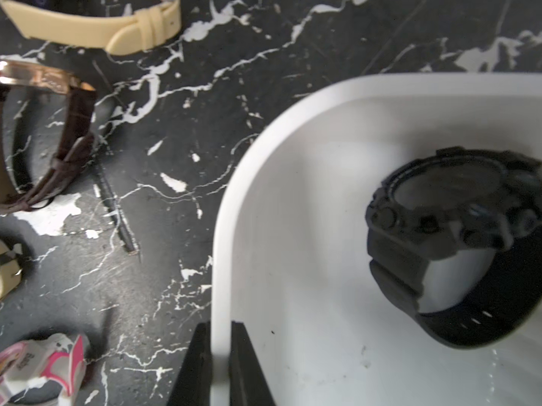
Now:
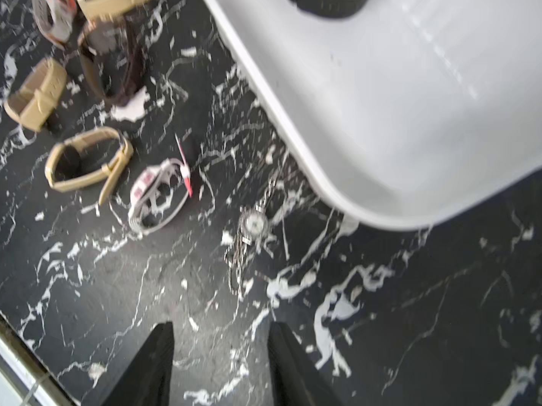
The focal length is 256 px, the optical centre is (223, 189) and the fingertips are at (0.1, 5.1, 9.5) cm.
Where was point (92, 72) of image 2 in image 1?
out of view
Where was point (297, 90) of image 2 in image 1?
[285, 356]
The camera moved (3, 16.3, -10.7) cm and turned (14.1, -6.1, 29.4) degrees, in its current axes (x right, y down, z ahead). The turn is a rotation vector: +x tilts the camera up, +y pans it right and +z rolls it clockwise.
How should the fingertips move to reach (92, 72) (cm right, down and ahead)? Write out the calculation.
Same point in image 1: out of view, so can't triangulate
Depth ≈ 24.7 cm
Right of the camera ≈ -12.7 cm
Down from the camera ≈ -10.5 cm
Offset = (right, down, depth) − fingertips = (-12.7, -10.5, 24.7) − (0.1, 5.1, 9.5) = (-12.8, -15.6, 15.2) cm
Between the fingers? no
